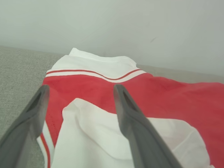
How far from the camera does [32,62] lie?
227 mm

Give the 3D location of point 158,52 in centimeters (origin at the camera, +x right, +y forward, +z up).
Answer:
(12.7, 48.1, 8.9)

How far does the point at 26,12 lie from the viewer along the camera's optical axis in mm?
333

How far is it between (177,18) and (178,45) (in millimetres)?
80

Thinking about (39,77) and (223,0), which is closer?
(39,77)

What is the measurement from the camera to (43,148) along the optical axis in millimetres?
134

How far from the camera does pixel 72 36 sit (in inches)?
15.50

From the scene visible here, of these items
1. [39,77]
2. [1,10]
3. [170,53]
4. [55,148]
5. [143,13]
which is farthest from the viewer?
[170,53]

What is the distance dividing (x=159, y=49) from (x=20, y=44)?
0.374 m

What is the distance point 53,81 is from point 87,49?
23.9 centimetres

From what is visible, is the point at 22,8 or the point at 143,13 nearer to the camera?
the point at 22,8

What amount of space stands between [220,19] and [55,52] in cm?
43.1

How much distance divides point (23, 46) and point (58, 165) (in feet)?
1.157

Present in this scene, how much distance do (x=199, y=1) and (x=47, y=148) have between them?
45.4cm

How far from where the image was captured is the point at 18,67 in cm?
20.6

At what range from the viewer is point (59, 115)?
172 millimetres

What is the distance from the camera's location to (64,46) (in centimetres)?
40.6

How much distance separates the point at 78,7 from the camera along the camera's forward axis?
0.355 meters

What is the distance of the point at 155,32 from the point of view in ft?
1.443

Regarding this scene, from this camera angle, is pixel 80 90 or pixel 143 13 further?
pixel 143 13

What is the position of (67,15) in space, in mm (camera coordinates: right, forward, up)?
(-102, 360, 160)

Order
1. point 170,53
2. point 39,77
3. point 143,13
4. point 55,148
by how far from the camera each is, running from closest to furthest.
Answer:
point 55,148, point 39,77, point 143,13, point 170,53

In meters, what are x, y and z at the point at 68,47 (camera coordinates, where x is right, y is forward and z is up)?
(-0.112, 0.411, 0.097)
